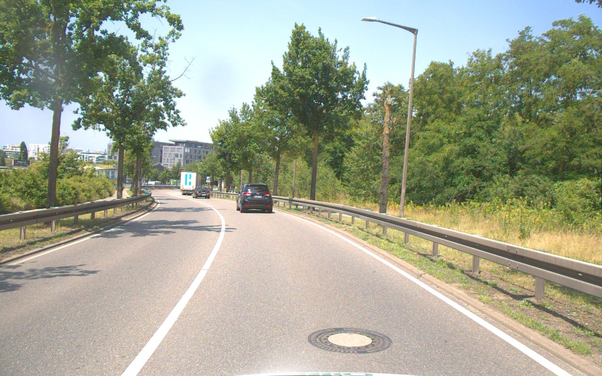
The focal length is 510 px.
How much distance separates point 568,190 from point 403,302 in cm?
1842

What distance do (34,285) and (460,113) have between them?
37451mm

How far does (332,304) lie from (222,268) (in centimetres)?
345

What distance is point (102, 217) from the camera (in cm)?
2024

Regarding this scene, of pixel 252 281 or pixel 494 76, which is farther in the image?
pixel 494 76

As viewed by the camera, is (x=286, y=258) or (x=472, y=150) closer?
(x=286, y=258)

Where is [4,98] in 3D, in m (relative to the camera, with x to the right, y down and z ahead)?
(-8.56, -2.34, 14.38)

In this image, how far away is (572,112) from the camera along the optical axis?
2655 cm

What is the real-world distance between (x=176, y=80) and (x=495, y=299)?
78.2ft

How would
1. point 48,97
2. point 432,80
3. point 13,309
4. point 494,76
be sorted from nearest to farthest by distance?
point 13,309, point 48,97, point 494,76, point 432,80

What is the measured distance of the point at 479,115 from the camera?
1365 inches

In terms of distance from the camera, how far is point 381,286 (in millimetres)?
7905

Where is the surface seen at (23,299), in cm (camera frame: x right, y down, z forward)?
(-382, 148, 685)

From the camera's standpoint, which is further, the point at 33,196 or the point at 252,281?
the point at 33,196

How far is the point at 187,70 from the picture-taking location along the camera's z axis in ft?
90.2

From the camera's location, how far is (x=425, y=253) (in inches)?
432

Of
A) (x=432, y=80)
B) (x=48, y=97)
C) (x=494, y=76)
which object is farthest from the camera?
(x=432, y=80)

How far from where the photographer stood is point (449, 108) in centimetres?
3914

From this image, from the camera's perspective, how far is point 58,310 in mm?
6267

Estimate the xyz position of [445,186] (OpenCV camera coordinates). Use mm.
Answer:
(9328, 83, 33961)

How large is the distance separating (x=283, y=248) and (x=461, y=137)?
1065 inches

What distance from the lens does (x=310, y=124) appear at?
28.7m

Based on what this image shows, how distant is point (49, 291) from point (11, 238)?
6.61m
